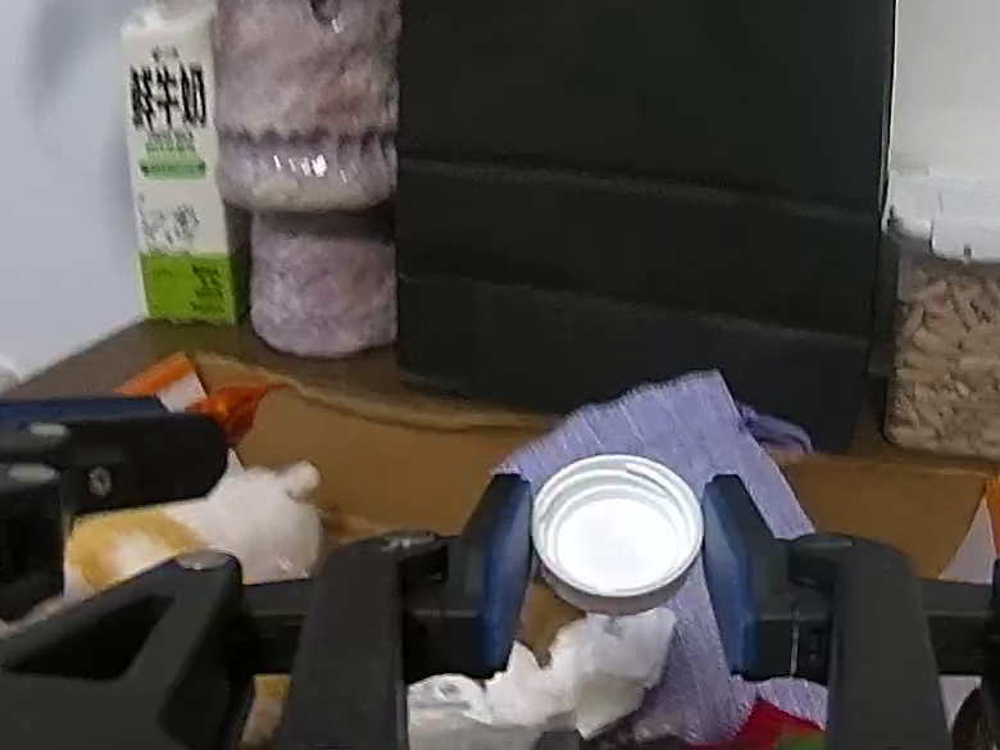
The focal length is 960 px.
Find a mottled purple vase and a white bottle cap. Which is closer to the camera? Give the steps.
Mottled purple vase: pixel (305, 31), depth: about 49.2 cm
White bottle cap: pixel (612, 523), depth: about 13.3 cm
Comparison: 13.3 < 49.2
Closer to the camera: white bottle cap
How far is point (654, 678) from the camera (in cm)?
24.6
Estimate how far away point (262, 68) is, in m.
0.499
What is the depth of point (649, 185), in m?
0.465
